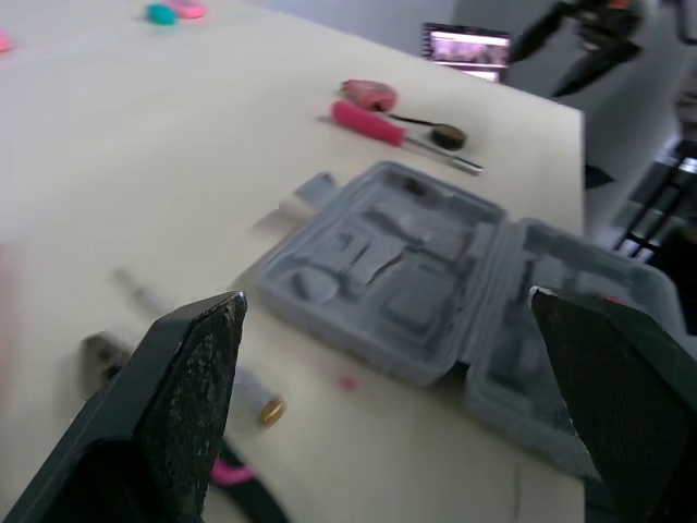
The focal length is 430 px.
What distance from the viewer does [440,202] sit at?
350 mm

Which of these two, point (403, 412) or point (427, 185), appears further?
point (427, 185)

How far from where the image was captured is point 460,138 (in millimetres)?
466

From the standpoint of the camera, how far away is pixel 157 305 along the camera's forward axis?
0.749 feet

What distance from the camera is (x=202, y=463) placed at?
7.4 centimetres

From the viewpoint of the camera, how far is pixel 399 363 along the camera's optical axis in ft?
0.707

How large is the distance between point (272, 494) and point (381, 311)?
4.32 inches

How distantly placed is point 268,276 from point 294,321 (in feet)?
0.099

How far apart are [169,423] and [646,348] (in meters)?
0.073

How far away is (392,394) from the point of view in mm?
212

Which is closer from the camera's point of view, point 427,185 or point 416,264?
point 416,264

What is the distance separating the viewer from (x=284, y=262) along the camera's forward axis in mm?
255

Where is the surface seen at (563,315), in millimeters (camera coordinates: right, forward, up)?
(44, 89, -11)

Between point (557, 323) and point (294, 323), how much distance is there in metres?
0.163

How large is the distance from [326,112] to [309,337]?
32.1 centimetres

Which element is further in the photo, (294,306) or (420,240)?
(420,240)

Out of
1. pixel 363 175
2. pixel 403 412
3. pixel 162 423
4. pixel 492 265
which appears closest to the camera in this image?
pixel 162 423

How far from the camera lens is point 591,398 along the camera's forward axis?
79 millimetres

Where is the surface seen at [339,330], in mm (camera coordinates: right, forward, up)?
(-6, 224, -36)

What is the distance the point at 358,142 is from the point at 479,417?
305 millimetres

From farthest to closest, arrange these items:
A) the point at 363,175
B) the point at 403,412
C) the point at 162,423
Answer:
the point at 363,175 > the point at 403,412 > the point at 162,423

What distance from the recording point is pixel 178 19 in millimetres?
662

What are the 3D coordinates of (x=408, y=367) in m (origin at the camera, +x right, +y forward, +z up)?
(0.029, 0.214, -0.053)
